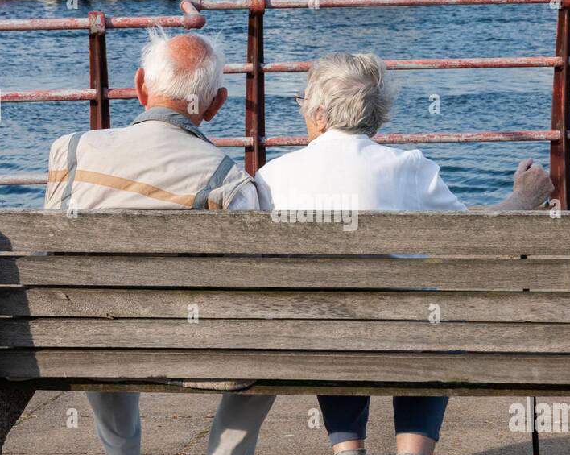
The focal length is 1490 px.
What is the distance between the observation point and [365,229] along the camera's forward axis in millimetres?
3351

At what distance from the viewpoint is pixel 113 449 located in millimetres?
4123

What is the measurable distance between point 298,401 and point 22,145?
51.0ft

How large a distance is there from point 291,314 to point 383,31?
118ft

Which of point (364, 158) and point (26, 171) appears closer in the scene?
point (364, 158)

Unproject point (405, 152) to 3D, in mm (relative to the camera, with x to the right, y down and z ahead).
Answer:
(317, -197, 3933)

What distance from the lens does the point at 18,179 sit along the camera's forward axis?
7.55 metres

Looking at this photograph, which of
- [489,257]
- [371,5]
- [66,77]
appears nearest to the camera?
[489,257]

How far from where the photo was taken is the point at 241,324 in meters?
3.48

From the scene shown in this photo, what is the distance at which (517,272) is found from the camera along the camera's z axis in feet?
11.0

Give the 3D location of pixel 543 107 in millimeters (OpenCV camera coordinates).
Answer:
(3900, -1808, 22453)

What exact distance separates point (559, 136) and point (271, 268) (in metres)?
4.97

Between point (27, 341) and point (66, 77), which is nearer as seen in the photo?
point (27, 341)

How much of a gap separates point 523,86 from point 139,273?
842 inches

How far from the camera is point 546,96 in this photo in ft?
76.2

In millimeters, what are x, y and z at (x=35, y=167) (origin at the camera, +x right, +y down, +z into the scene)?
(-3034, -723, 18201)

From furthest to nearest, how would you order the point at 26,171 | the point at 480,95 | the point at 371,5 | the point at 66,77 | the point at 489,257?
the point at 66,77
the point at 480,95
the point at 26,171
the point at 371,5
the point at 489,257

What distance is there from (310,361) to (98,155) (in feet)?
2.81

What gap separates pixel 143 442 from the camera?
16.3ft

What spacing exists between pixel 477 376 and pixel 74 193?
1.19m

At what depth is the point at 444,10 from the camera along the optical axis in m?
41.6

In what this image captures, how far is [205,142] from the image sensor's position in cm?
398

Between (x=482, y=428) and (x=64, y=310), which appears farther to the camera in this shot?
(x=482, y=428)
